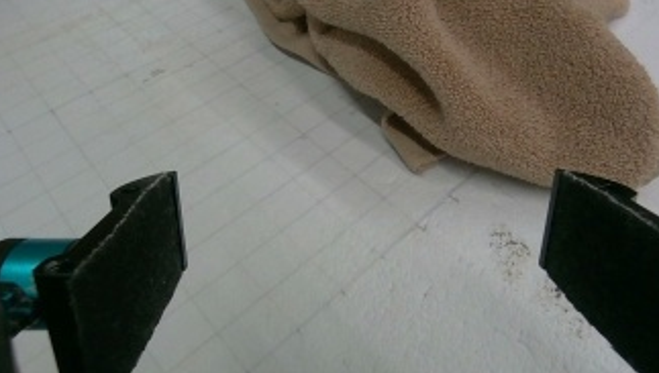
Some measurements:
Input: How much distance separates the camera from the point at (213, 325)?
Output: Roughly 0.172m from the viewpoint.
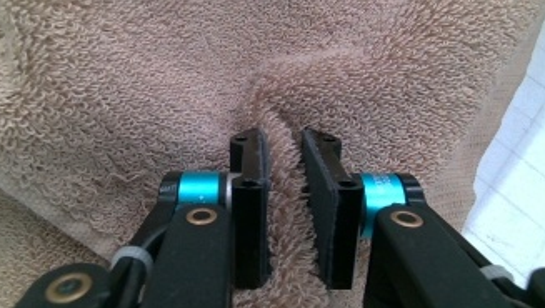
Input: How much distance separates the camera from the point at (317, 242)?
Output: Roughly 0.091m from the viewpoint.
